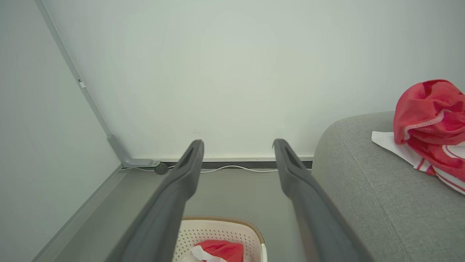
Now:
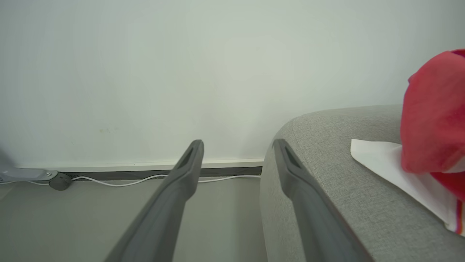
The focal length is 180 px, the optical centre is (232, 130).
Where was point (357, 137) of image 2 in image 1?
[377, 130]
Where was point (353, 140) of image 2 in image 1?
[373, 132]
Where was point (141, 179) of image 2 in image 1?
[216, 169]
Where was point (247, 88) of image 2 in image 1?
[300, 101]
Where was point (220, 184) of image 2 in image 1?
[276, 174]
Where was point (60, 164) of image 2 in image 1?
[162, 156]
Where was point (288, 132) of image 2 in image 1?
[333, 129]
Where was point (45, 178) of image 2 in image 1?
[152, 165]
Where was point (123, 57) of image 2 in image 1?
[217, 84]
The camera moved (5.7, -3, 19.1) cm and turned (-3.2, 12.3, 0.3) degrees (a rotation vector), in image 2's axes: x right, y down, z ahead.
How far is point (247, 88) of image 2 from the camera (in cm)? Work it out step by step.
Match in image 1: (300, 101)
Lens distortion: small
With the camera's turn undone = (300, 101) rotated by (3.2, -12.3, -0.3) degrees = (259, 92)
Disparity in x = 259 - 247 = 12 px
Pixels from centre = 259 - 232 = 27 px
Depth = (focal length · move right - pixels from centre · move ahead) / disparity = (180 · 5.7 - 27 · 19.1) / 12 = (1026 - 515.7) / 12 = 510.3 / 12 = 42.5 cm
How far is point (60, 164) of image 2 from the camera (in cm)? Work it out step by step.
Match in image 1: (162, 156)
Lens distortion: too large to triangulate
Depth ≈ 55.4 cm
